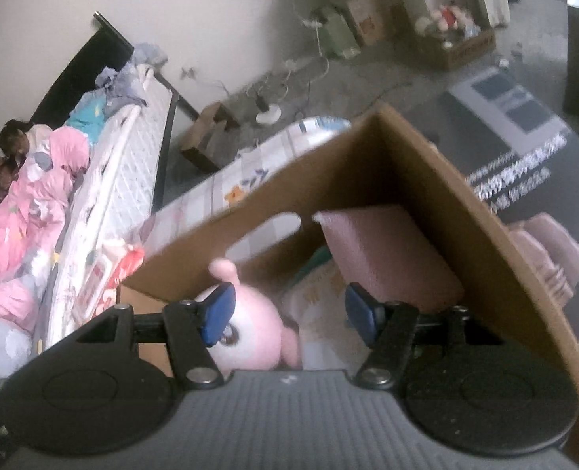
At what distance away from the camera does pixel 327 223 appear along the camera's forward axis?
0.724 feet

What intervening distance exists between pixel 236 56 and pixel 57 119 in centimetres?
123.9

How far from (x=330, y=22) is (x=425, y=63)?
492mm

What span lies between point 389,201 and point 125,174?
933mm

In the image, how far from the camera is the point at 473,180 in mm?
307

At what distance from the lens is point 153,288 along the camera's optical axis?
26.5cm

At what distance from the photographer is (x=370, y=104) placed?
3.467 feet

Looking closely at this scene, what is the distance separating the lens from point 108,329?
7.3 centimetres

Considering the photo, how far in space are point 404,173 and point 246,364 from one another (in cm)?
18.9

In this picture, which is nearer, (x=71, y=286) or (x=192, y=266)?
(x=192, y=266)

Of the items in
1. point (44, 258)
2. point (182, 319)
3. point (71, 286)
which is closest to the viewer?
point (182, 319)

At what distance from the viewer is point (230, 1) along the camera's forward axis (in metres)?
1.18

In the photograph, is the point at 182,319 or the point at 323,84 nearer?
the point at 182,319

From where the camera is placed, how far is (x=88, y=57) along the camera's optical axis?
3.775 feet

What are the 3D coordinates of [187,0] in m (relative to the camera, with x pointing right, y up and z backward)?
(-0.544, 1.225, -1.124)

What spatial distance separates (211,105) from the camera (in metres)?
1.36

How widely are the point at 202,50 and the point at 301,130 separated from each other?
4.636ft

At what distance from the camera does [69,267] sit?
21.65 inches

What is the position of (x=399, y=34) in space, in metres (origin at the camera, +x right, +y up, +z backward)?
(0.542, 0.979, -1.132)

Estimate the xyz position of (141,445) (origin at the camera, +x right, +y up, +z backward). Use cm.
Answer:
(-2.5, -3.7, -3.6)

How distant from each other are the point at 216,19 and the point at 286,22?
385 mm

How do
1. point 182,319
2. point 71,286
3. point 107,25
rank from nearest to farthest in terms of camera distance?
point 182,319
point 71,286
point 107,25

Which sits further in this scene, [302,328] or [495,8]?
[495,8]
